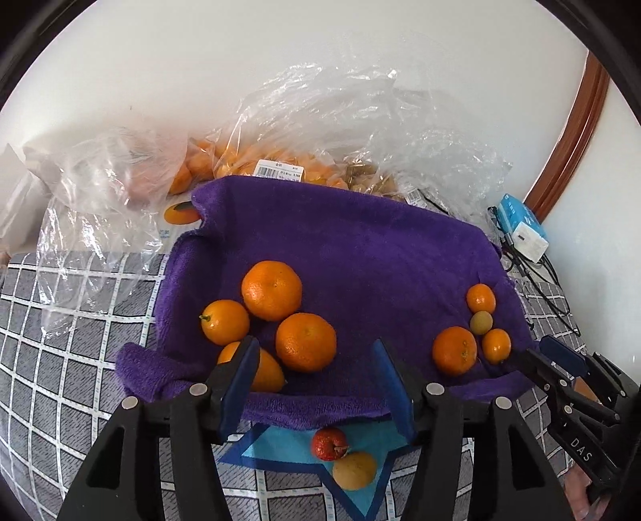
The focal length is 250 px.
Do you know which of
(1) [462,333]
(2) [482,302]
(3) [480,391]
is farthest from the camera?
(2) [482,302]

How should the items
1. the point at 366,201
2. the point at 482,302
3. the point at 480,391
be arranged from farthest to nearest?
the point at 366,201 → the point at 482,302 → the point at 480,391

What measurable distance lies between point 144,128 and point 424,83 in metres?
0.431

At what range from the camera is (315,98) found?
0.246m

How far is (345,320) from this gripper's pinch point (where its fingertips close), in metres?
0.065

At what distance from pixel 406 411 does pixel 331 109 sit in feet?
1.066

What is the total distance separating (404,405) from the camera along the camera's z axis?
0.072 m

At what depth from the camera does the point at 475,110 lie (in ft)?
0.939

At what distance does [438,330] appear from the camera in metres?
0.202

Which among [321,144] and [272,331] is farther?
[321,144]

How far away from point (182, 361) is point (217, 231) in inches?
4.13

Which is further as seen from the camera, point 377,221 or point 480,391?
point 377,221

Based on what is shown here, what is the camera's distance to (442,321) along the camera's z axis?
0.208 m

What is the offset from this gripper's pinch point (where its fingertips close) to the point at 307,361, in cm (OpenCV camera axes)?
(-0.5, 1.5, 1.3)

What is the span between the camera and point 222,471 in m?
0.110

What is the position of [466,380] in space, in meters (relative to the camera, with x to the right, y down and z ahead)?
(0.131, 0.090, 0.174)

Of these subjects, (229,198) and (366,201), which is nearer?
(229,198)

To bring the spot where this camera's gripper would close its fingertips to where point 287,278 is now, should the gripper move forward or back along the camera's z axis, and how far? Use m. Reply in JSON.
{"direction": "forward", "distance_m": 0.032}

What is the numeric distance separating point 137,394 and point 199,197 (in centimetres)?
17.2

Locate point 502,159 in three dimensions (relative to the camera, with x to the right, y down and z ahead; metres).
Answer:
(0.280, -0.178, 0.258)

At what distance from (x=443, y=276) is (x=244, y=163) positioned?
0.862 ft

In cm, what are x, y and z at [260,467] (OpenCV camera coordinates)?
(-3.5, 11.6, 11.6)

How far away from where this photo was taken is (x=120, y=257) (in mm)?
170

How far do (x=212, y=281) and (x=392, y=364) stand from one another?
142 mm

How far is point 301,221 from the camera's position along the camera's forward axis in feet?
0.799

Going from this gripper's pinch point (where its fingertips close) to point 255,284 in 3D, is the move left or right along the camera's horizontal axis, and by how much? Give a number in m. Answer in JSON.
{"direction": "left", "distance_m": 0.039}

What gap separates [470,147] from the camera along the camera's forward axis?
268 millimetres
